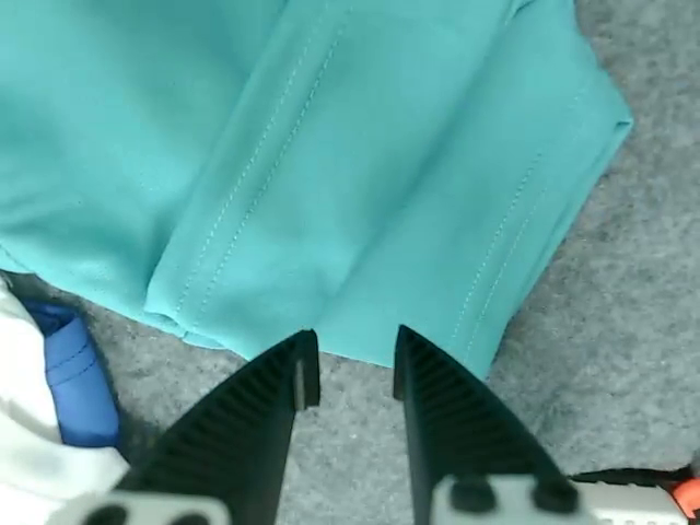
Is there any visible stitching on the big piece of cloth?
Yes, double rows of stitching.
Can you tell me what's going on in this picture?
A black two-fingered gripper is poised over a piece of teal fabric lying on a grey felt-like surface, with some white and blue fabric off to the left and a bit of something orange at the lower right.
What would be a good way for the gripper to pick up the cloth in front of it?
Pinch the near edge gently between the two fingers and lift slowly so the soft fabric doesn't slip or bunch up.
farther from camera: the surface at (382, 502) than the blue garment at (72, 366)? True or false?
True
